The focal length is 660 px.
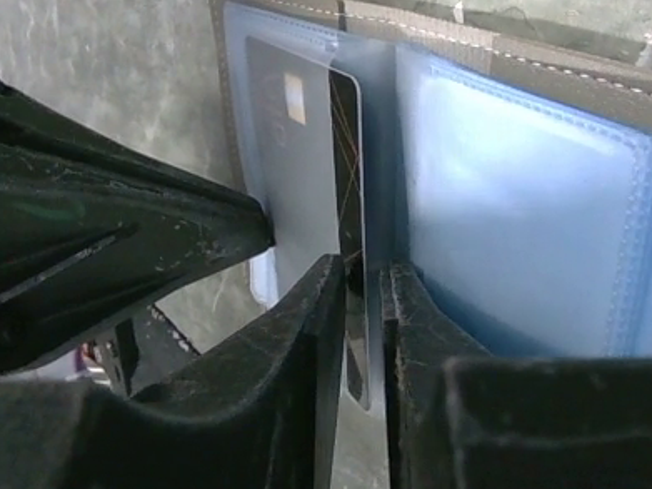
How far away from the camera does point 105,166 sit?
0.182 meters

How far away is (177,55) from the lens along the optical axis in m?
0.229

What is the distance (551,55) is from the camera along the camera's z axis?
0.333ft

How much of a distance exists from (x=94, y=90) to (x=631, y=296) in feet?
0.932

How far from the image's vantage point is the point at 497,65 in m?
0.111

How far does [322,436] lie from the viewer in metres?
0.112

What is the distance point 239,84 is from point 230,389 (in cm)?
12.6

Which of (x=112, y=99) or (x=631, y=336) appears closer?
(x=631, y=336)

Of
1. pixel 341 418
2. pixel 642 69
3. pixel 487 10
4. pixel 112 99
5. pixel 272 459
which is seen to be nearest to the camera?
pixel 272 459

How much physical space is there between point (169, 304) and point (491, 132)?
0.763ft

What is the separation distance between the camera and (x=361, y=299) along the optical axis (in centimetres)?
15.6

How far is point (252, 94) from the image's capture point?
0.181m

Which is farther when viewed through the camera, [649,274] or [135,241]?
[135,241]

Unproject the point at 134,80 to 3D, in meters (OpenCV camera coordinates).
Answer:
(-0.078, -0.067, 0.270)

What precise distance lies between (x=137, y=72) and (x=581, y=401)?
0.261m

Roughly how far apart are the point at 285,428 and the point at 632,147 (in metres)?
0.059

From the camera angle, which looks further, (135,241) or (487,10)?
(135,241)

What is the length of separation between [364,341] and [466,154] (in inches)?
2.44

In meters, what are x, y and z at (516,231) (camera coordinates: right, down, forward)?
(0.033, -0.002, 0.111)

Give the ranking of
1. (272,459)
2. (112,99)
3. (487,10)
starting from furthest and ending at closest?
1. (112,99)
2. (487,10)
3. (272,459)

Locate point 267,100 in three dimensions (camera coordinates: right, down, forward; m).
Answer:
(-0.015, -0.038, 0.172)

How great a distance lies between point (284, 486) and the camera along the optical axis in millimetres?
74

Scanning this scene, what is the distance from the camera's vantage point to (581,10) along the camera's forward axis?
0.323 ft
